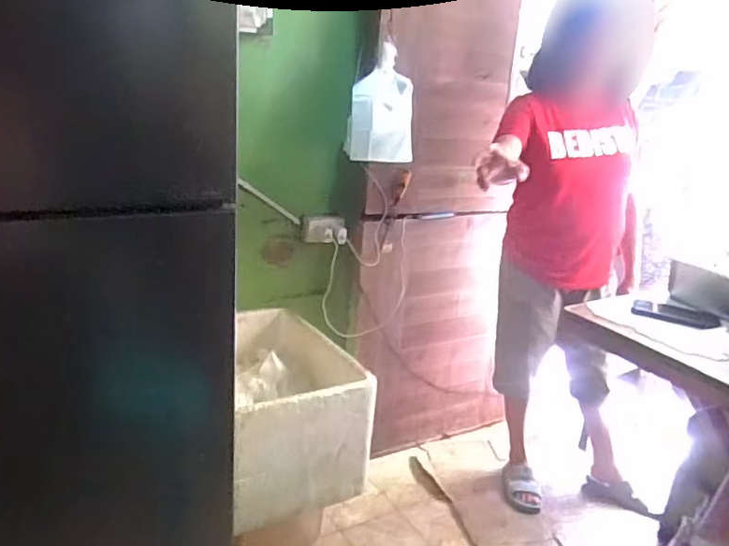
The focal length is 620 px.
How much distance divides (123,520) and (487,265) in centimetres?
131.1

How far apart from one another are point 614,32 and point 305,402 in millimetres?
1235

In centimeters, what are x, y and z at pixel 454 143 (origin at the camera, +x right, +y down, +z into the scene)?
(27.0, -38.9, 184.6)

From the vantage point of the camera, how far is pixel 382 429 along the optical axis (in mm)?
2075

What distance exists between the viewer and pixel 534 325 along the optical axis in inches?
71.28

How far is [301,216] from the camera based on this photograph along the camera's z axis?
1816 millimetres

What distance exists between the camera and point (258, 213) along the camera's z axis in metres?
1.824

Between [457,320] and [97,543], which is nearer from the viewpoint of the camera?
[97,543]

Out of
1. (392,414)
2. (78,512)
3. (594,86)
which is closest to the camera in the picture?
(78,512)

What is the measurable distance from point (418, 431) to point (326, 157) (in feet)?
3.362

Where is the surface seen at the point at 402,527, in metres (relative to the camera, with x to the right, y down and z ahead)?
(0.113, 0.745, 1.799)

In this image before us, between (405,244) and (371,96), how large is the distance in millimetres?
472

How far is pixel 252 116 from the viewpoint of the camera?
1655 mm

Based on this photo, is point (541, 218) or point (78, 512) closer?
point (78, 512)

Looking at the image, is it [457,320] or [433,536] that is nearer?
[433,536]

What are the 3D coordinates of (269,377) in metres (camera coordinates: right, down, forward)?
(-0.252, 0.279, 1.653)

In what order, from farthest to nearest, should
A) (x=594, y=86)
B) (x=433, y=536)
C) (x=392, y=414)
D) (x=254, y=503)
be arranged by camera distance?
(x=392, y=414) → (x=433, y=536) → (x=594, y=86) → (x=254, y=503)

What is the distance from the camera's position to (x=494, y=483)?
203.1cm

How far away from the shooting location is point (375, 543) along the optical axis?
1.732 meters

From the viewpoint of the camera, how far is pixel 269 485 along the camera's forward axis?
1.419 meters

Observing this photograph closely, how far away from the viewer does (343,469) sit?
1.518m

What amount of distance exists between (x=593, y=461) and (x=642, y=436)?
0.269m

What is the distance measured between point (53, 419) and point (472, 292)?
1321mm
